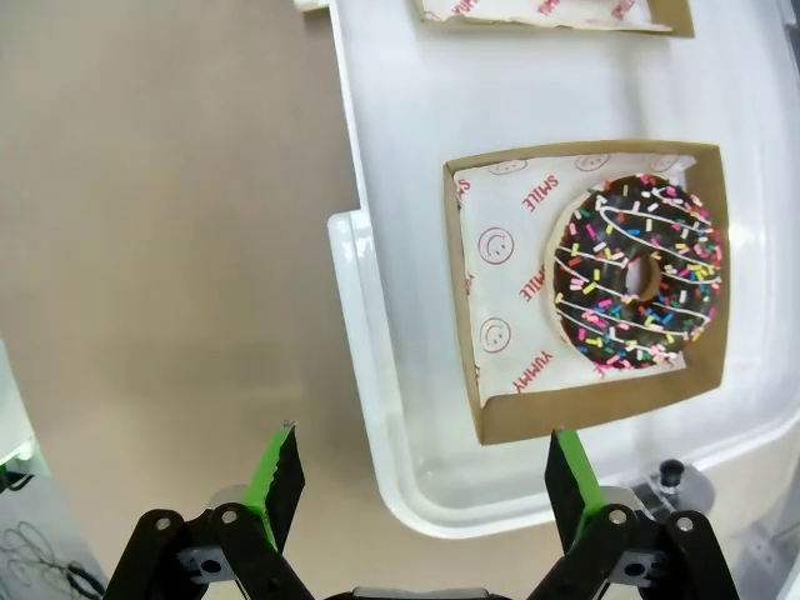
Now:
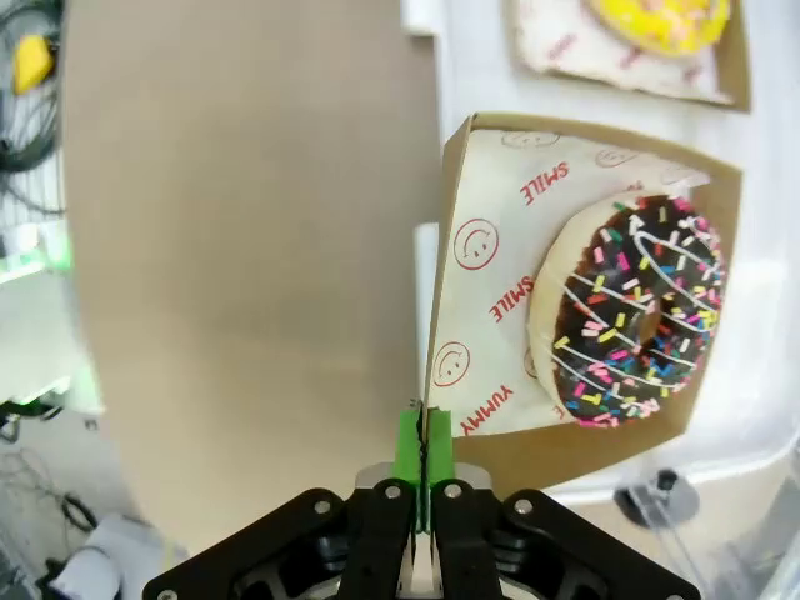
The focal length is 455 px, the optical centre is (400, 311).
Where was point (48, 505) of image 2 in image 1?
[53, 578]
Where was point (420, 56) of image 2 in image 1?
[313, 36]
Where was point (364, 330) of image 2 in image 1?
[294, 350]
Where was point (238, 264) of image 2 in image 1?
[151, 295]
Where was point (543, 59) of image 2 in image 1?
[449, 11]
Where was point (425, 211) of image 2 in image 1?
[340, 204]
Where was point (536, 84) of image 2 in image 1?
[442, 38]
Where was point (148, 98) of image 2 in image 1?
[48, 132]
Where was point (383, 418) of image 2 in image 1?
[334, 447]
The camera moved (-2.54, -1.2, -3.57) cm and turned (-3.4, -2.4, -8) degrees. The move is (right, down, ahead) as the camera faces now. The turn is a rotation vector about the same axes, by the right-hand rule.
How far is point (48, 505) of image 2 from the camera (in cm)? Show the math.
In image 1: (53, 578)
Lens distortion: too large to triangulate
Depth ≈ 157.7 cm
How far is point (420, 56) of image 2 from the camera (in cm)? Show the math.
In image 1: (313, 36)
Lens distortion: too large to triangulate
Depth ≈ 22.1 cm
